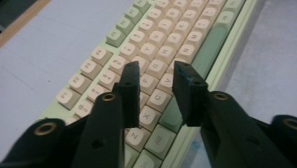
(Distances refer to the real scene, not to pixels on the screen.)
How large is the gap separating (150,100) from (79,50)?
16.2cm

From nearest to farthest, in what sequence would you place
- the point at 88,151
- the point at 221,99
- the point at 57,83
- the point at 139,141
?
the point at 88,151 → the point at 221,99 → the point at 139,141 → the point at 57,83

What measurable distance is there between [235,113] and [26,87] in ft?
0.892

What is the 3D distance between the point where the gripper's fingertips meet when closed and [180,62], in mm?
21

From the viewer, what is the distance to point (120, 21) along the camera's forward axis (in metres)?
0.181

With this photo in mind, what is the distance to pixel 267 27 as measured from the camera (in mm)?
175

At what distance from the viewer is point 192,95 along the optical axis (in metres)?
0.081

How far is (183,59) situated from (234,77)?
58 mm

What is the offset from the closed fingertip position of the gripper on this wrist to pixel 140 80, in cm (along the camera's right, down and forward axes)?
(-1.3, 0.1, 4.0)

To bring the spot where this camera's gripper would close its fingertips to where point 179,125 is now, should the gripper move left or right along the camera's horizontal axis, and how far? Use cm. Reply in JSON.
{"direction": "right", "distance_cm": 2.0}

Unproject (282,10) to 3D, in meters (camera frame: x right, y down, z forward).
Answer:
(0.160, -0.088, 0.181)

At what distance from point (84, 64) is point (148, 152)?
0.361 feet

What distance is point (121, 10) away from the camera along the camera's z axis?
256mm

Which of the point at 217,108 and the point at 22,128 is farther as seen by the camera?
the point at 22,128

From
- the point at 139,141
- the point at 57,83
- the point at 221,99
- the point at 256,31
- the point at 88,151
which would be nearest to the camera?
the point at 88,151

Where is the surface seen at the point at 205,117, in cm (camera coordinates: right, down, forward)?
(3.1, 1.8, 8.2)

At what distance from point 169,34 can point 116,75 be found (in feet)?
0.251

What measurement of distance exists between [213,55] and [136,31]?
0.087 metres

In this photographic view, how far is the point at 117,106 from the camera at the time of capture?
0.071 meters

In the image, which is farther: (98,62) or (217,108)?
(98,62)

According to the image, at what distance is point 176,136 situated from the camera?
127 millimetres

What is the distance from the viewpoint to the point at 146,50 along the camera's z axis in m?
0.162

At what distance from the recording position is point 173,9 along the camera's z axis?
18.0 centimetres

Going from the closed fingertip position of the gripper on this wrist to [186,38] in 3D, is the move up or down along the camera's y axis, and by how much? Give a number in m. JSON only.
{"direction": "up", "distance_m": 0.045}

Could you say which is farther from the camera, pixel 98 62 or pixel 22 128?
pixel 22 128

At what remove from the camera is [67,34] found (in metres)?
0.262

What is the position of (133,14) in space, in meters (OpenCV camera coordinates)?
(-0.019, -0.085, 0.184)
